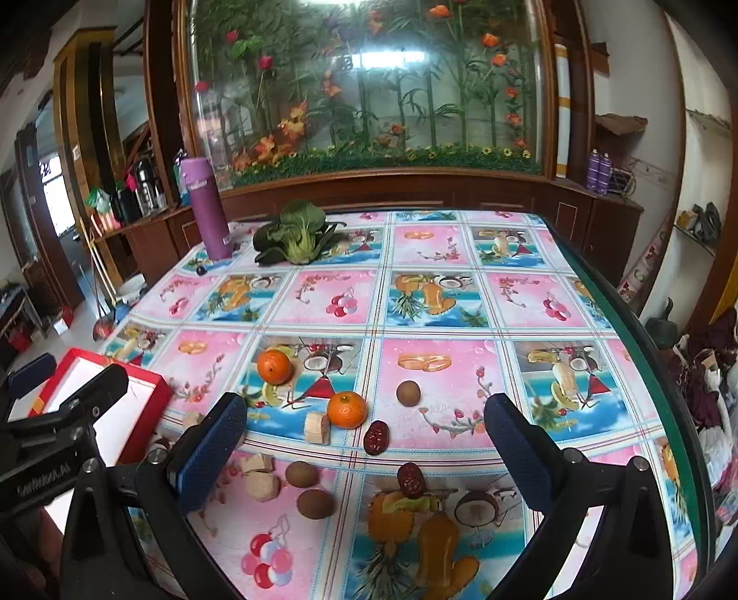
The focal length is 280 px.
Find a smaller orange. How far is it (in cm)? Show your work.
Pixel: (347, 407)
Edge pixels: (326, 410), (367, 410)
Apparent span = 367 - 326 = 41 px
True span ≈ 3.3 cm
Depth = focal length × true span / apparent span = 280 × 3.3 / 41 = 22.5 cm
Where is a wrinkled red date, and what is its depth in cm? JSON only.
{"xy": [377, 434], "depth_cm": 20.6}
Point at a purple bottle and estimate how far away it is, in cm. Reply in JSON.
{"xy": [198, 177], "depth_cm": 42.4}
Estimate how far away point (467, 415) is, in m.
0.225
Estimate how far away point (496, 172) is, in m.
1.105
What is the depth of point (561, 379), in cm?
23.6
